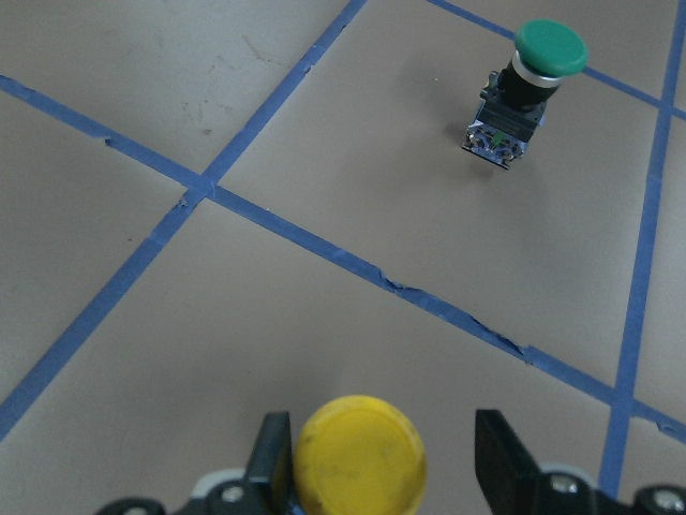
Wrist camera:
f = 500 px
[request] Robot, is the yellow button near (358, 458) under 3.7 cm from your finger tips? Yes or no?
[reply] Yes
